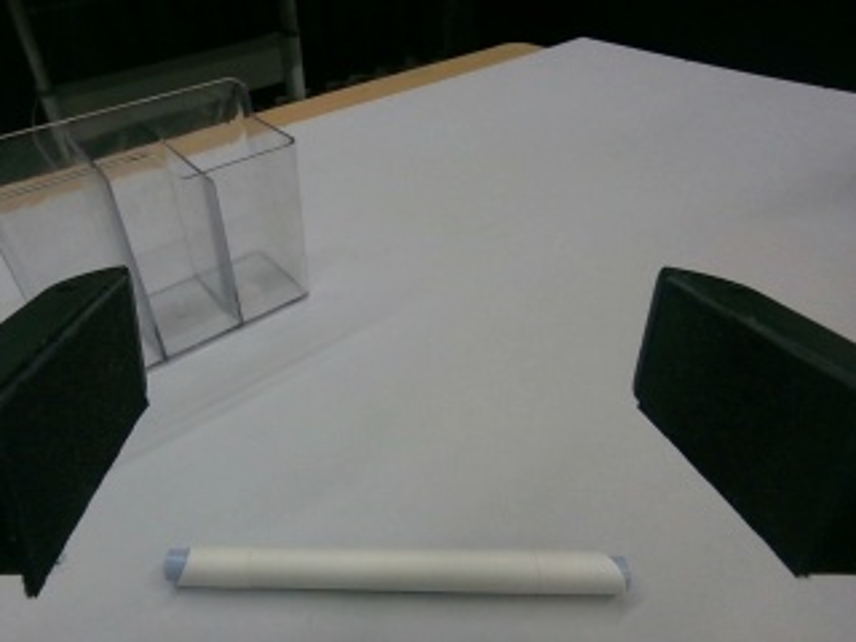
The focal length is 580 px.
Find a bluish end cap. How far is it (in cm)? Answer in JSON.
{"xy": [180, 555], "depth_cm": 19.5}
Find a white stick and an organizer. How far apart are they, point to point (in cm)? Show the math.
White stick: pixel (212, 568), depth ≈ 19.2 cm
Organizer: pixel (148, 185), depth ≈ 23.6 cm
Offset in the image plane ≈ 14.2 cm
Depth offset = 23.6 - 19.2 = 4.4 cm
Distance = √(offset in the image plane² + depth offset²) = √(14.2² + 4.4²) = 14.9 cm
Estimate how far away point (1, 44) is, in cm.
148.8
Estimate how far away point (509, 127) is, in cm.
48.5
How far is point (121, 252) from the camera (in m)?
0.241
